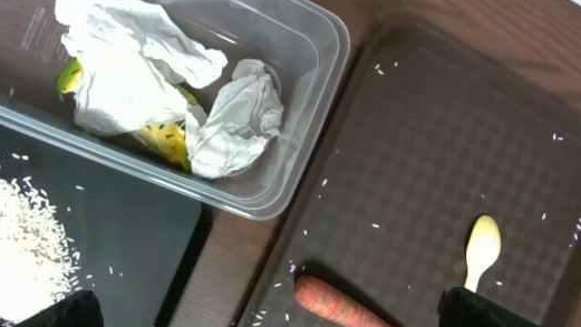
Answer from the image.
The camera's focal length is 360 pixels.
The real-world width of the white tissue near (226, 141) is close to 48 mm.
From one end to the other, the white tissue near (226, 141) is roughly 91 mm.
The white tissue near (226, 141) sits 260 mm from the camera.
